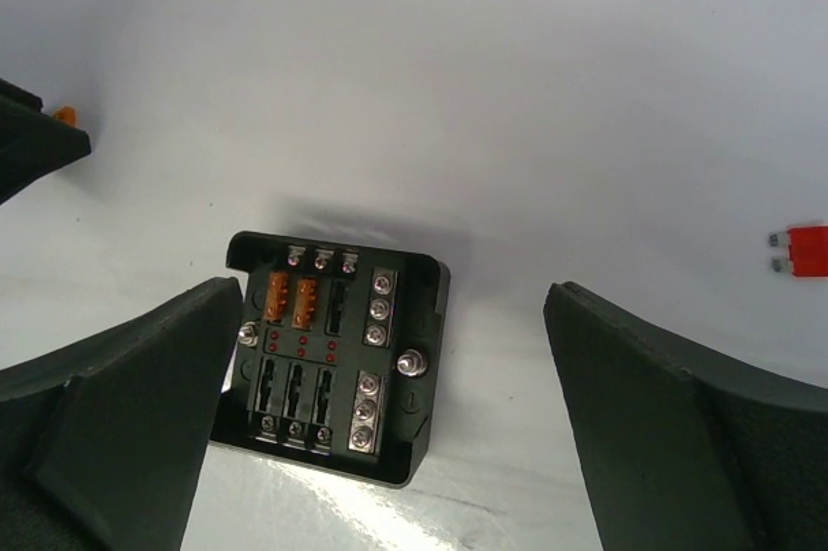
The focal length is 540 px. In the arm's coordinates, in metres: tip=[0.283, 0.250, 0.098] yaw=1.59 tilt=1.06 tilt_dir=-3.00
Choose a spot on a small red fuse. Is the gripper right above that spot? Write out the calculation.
Small red fuse: pixel (806, 243)
Going straight down, the gripper lands at: (428, 300)
Error right in the image ≈ 0.141 m
Error up in the image ≈ 0.019 m
Image right, in the arm's axes = (cos(yaw), sin(yaw)) = (cos(1.59), sin(1.59)) = (-0.019, 1.000)
Image up, in the arm's axes = (-sin(yaw), cos(yaw)) = (-1.000, -0.019)
Move = error right × image right + error up × image up = 0.141 × (-0.019, 1.000) + 0.019 × (-1.000, -0.019) = (-0.022, 0.141) m
Goal = tip + move = (0.283, 0.250) + (-0.022, 0.141) = (0.261, 0.391) m
Length of the move = √((-0.022)² + 0.141²) = 0.143 m
Lined up (within 0.02 m)? 0.143 ≥ 0.02, so no
